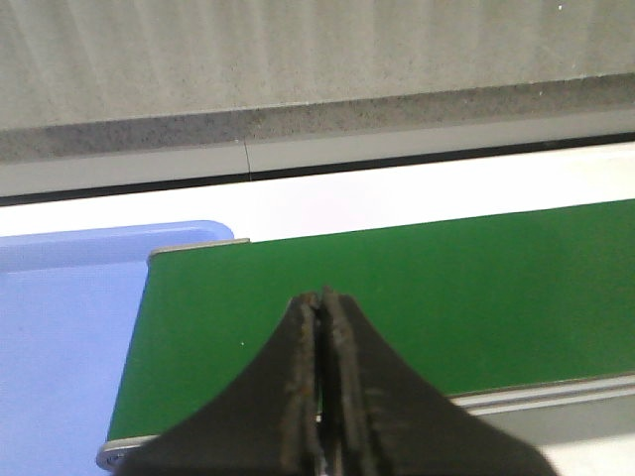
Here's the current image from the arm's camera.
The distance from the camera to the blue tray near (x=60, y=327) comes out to 395 millimeters.
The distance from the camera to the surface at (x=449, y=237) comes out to 364 millimeters.
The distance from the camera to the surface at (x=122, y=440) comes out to 255 millimeters.
